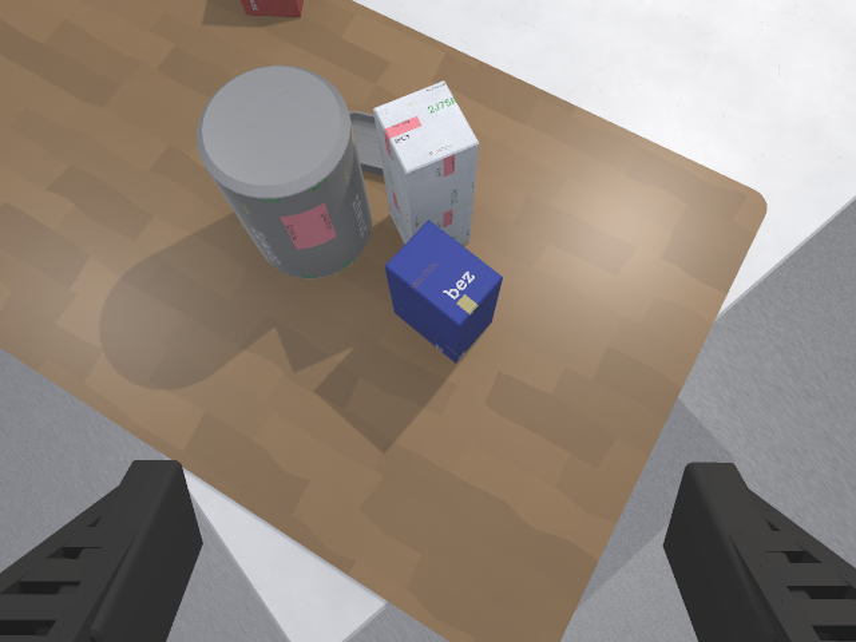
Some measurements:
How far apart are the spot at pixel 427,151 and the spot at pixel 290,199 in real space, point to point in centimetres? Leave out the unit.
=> 6.8
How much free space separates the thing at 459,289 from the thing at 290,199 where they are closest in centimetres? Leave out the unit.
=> 4.0
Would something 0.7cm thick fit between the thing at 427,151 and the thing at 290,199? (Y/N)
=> Y.
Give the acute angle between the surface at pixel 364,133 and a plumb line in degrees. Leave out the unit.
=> 90
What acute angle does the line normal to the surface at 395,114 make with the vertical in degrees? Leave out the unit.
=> 0
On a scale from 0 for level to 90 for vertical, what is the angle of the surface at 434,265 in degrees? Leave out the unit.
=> 0
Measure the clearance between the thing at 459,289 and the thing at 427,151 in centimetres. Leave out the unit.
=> 0.9
